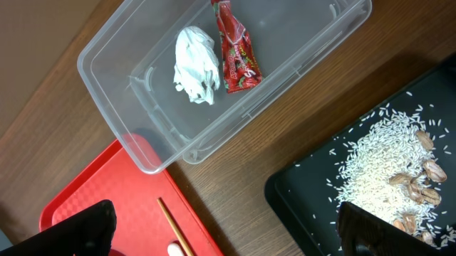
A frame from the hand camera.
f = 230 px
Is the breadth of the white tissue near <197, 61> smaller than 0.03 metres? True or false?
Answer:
false
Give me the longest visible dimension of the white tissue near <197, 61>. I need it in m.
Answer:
about 0.100 metres
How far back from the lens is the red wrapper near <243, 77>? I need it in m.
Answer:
about 0.303 metres
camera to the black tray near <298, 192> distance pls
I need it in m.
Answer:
about 0.306 metres
